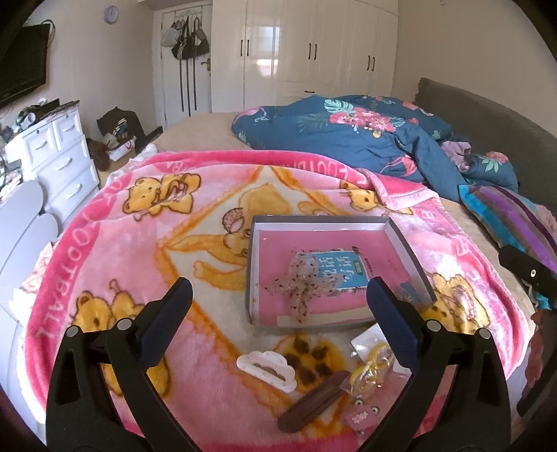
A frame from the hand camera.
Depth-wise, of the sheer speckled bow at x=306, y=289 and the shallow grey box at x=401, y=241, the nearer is the sheer speckled bow.
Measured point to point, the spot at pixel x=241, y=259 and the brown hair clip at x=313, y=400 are two hundred fifty-eight millimetres apart.
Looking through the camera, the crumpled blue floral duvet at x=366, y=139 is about five hundred eighty-four millimetres away.
